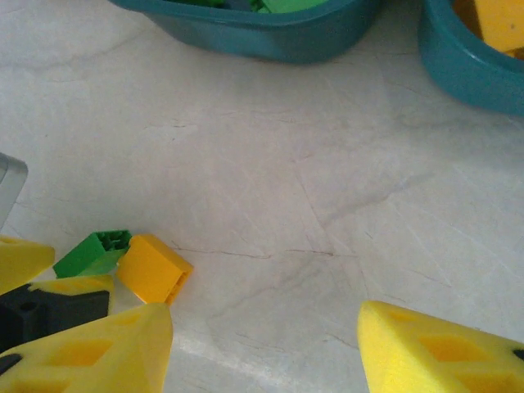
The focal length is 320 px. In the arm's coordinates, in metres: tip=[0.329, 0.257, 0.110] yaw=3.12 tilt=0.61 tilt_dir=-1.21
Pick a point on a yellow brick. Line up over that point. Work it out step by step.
Yellow brick: pixel (151, 269)
Where the gripper would land: (304, 274)
Offset right in the image: about -0.093 m
Offset up in the image: about 0.002 m
Image right, in the arm's axes = (cos(yaw), sin(yaw)) = (cos(3.12), sin(3.12)) = (-1.000, 0.022)
Image up, in the arm's axes = (-sin(yaw), cos(yaw)) = (-0.022, -1.000)
Move = offset right * image right + offset up * image up = -0.093 * (-1.000, 0.022) + 0.002 * (-0.022, -1.000) = (0.093, -0.004) m
Goal = tip + move = (0.329, 0.257) + (0.093, -0.004) = (0.422, 0.253) m
Length of the move = sqrt(0.093^2 + (-0.004)^2) = 0.093 m
Already lined up (within 0.02 m)? 0.093 >= 0.02, so no
